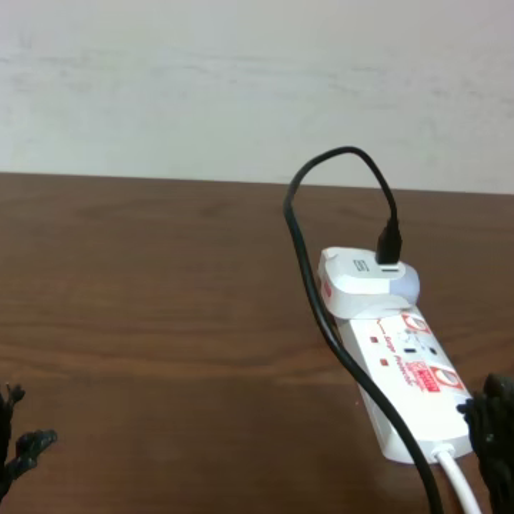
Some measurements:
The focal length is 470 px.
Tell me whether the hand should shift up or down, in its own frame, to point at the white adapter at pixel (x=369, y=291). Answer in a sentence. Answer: The gripper should go down.
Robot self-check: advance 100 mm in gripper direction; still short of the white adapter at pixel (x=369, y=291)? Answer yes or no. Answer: yes
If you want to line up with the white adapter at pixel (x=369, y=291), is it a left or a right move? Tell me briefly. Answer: Right, no doubt.
